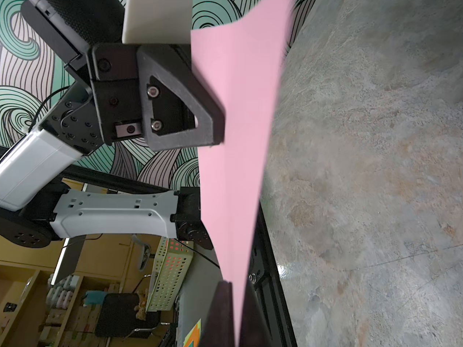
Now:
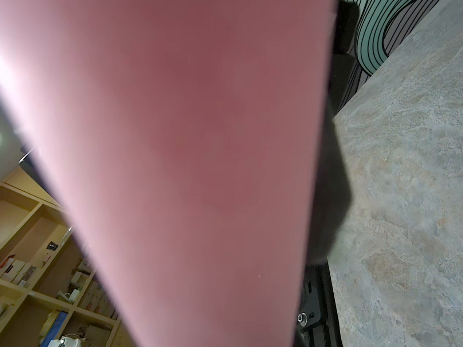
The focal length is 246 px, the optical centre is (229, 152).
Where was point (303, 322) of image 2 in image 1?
[253, 280]
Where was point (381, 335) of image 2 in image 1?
[302, 265]
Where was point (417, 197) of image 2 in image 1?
[314, 154]
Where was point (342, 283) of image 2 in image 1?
[277, 238]
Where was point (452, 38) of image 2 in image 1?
[325, 29]
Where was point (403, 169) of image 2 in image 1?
[305, 136]
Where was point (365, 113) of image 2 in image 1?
[279, 99]
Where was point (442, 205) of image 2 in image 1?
[328, 155]
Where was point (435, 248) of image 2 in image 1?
[326, 188]
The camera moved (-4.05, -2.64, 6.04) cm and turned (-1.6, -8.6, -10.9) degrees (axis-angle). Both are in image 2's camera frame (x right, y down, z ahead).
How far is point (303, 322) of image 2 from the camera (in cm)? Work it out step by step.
In image 1: (253, 280)
Lens distortion: small, but non-square pixels can throw off triangulation
Estimated depth ≈ 35.1 cm
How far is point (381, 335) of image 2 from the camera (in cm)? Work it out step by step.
In image 1: (302, 265)
Lens distortion: small, but non-square pixels can throw off triangulation
Estimated depth ≈ 26.0 cm
